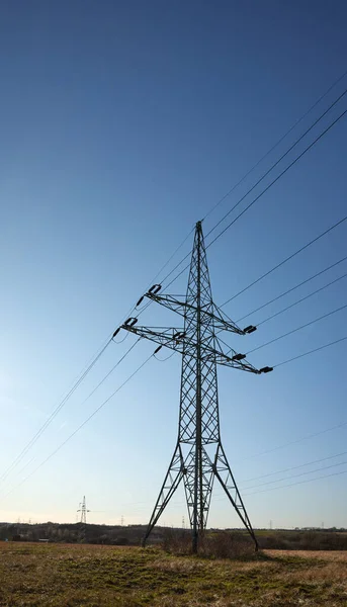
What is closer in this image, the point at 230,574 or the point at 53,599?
the point at 53,599

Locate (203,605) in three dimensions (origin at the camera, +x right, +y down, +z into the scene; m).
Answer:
(1.00, 9.92, 14.57)

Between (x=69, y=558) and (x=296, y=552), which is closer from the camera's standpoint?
(x=69, y=558)

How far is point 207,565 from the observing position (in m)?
21.9

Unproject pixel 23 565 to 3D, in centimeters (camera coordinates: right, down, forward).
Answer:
(-768, 1341, 2275)

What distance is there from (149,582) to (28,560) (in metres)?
8.92

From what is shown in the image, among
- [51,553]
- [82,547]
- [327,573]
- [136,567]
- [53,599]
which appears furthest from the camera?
[82,547]

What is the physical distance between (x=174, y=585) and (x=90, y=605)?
4.95 metres

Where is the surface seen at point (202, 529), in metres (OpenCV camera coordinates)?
(1.84, 14.17, 27.81)

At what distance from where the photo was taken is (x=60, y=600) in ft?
49.0

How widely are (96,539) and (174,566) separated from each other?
51.1 metres

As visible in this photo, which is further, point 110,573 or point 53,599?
point 110,573

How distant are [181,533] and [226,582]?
13324mm

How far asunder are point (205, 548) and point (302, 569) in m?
7.25

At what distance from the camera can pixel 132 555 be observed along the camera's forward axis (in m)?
25.7

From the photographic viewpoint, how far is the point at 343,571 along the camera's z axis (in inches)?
755

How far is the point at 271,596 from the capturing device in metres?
15.4

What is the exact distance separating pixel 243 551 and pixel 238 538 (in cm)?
477

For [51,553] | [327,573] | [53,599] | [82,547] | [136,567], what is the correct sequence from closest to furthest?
1. [53,599]
2. [327,573]
3. [136,567]
4. [51,553]
5. [82,547]

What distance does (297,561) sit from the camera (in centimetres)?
2383

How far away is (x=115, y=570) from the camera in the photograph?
70.0 feet

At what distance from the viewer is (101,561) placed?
76.2 feet

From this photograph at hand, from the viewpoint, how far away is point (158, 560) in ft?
77.5
